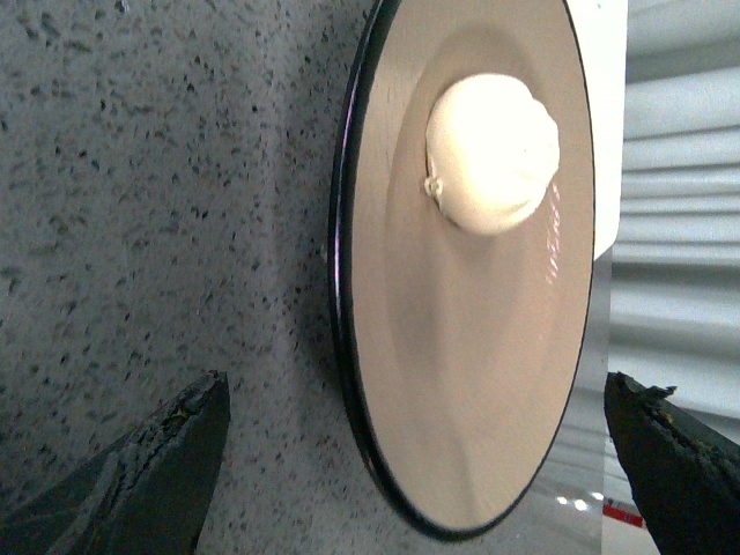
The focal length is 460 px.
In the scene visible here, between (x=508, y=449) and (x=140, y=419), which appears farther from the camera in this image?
(x=508, y=449)

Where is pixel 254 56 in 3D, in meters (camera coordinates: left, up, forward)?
(0.034, 0.066, 0.133)

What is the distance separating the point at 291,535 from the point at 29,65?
15.2 cm

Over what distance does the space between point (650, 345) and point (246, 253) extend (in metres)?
0.65

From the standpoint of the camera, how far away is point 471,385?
0.676 feet

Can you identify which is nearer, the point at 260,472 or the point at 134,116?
the point at 134,116

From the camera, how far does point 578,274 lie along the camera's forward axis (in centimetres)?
26.1

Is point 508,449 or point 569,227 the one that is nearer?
point 508,449

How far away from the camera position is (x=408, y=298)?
0.17 meters

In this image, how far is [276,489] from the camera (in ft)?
0.49

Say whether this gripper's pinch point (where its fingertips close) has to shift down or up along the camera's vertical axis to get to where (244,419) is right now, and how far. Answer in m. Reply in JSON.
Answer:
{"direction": "down", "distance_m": 0.018}

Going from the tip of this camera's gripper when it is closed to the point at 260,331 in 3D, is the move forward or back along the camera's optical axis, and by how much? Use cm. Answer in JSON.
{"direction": "forward", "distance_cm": 4.1}

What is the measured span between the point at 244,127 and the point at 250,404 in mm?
82

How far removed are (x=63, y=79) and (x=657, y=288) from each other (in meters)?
0.66

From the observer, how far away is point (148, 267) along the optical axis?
0.11 metres

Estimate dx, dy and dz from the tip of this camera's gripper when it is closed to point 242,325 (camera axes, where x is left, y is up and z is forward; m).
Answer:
(0.046, 0.010, 0.035)

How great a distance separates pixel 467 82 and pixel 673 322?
1.793ft

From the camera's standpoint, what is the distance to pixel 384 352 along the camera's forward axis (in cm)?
11.8

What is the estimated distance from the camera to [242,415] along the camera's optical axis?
13.7 centimetres

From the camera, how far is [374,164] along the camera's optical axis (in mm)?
109

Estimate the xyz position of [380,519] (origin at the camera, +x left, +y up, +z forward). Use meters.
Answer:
(-0.005, -0.104, 0.201)

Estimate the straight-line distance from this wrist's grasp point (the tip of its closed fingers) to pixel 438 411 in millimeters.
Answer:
79

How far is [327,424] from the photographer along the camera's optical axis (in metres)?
0.17

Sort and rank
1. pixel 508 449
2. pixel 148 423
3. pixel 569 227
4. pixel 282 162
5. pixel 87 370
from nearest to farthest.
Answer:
pixel 148 423, pixel 87 370, pixel 282 162, pixel 508 449, pixel 569 227

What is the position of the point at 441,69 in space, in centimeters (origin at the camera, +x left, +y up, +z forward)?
(-2.4, 7.4, 15.9)

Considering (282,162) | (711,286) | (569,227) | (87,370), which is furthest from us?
(711,286)

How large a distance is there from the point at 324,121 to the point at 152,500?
12.6cm
